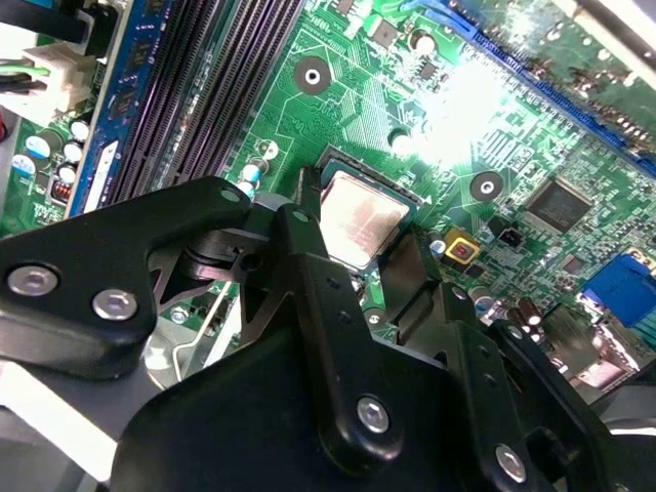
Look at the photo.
### What's the additional depth of point [52, 47] compared with point [432, 462]?
That's about 0.049 meters.

### What depth would a depth sensor at the camera report for point [113, 144]?
I'd say 0.124 meters.

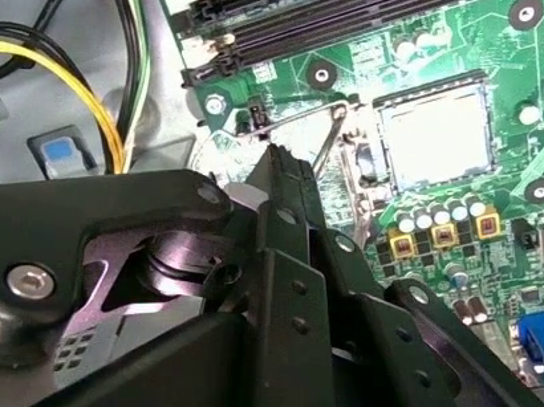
### What's the additional depth of point [110, 29] compared with point [492, 389]?
That's about 0.109 meters.

### What depth would a depth sensor at the camera report for point [277, 123]?
I'd say 0.215 meters.

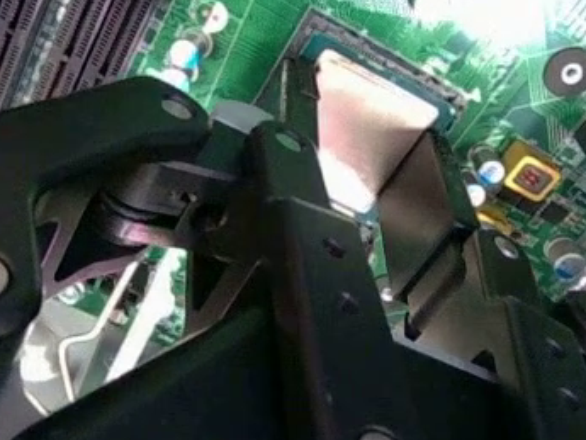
### What depth would a depth sensor at the camera report for point [80, 78]?
I'd say 0.149 meters.

